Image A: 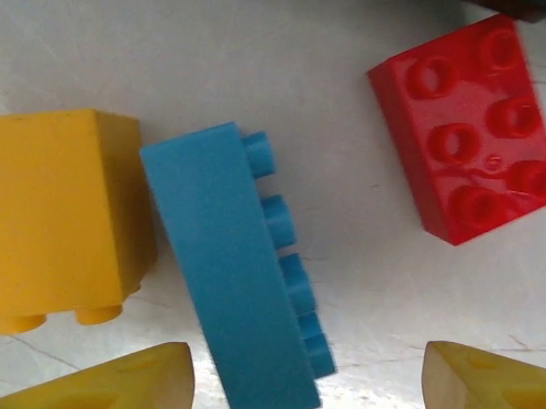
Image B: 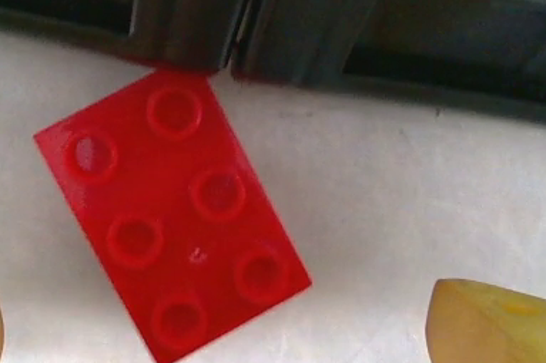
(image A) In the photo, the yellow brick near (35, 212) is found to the left of the gripper.
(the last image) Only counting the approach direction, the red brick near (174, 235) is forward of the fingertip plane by 1.0 centimeters.
